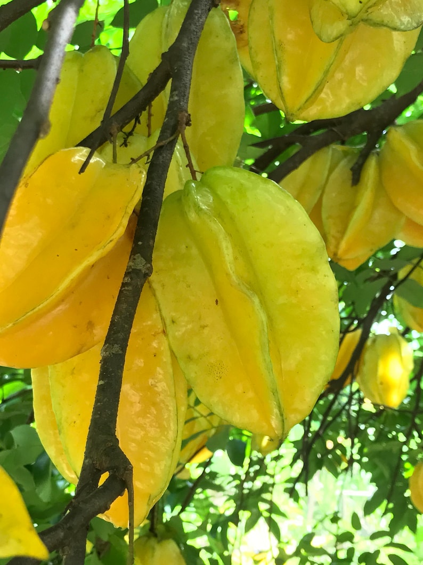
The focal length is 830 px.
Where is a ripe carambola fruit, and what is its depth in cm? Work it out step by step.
Position in the image: (246, 297)
Opposite edges: (212, 169), (282, 436)
Apparent size = √((282 - 212)² + (436 - 169)²) = 276 px
True size ≈ 11.0 cm
Distance = focal length × true size / apparent size = 830 × 11.0 / 276 = 33.1 cm
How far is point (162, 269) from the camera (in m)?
0.332
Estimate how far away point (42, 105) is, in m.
0.217
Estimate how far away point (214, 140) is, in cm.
40.7
